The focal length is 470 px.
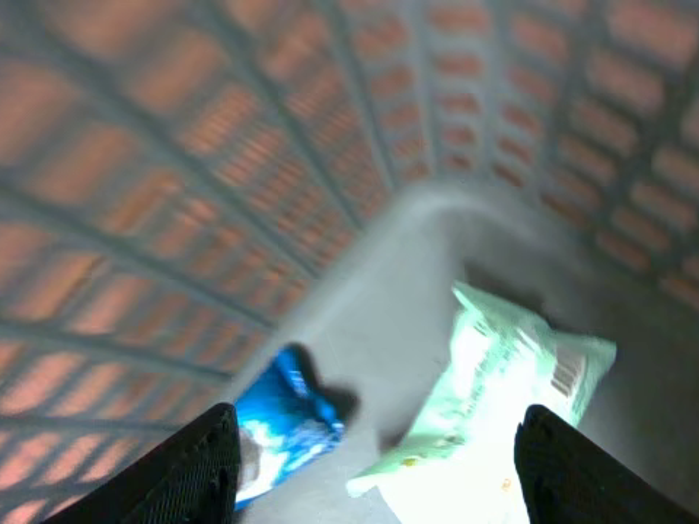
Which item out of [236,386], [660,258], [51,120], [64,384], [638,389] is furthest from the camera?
[236,386]

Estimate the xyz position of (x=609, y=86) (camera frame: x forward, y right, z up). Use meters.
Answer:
(0.148, 0.084, 0.057)

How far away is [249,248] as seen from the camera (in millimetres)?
204

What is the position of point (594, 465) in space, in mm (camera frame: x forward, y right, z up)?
(65, 35, -29)

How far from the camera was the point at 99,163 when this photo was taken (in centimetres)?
13.7

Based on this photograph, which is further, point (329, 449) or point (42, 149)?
point (329, 449)

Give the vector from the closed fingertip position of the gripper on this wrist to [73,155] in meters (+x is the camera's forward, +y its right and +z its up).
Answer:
(0.036, -0.079, 0.063)

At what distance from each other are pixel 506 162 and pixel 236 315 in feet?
0.49

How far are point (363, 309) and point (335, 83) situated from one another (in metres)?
0.13

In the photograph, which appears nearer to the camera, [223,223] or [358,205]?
[223,223]

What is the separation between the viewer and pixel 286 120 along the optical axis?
0.578 feet

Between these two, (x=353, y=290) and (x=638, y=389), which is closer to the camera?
(x=638, y=389)

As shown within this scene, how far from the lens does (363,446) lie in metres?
0.25

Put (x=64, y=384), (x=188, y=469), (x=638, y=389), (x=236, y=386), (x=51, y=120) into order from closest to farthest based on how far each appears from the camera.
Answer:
(x=188, y=469)
(x=51, y=120)
(x=64, y=384)
(x=638, y=389)
(x=236, y=386)

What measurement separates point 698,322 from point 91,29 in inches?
10.17

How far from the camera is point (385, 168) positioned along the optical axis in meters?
0.24

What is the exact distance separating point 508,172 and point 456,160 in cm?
3.0

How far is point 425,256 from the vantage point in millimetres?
268

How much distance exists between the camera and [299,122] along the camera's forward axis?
181 mm

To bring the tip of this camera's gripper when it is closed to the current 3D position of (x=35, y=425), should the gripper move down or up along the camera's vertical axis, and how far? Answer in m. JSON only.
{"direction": "down", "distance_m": 0.026}

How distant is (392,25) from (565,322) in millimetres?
166

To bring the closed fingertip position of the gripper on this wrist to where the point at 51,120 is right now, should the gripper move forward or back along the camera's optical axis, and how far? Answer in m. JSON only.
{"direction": "forward", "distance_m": 0.027}

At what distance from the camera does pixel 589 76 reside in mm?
150

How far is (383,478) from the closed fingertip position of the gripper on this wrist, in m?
0.14

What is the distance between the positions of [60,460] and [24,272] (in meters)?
0.10

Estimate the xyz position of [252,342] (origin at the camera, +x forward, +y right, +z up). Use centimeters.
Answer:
(25.2, -5.0, -4.2)

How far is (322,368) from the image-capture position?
10.45 inches
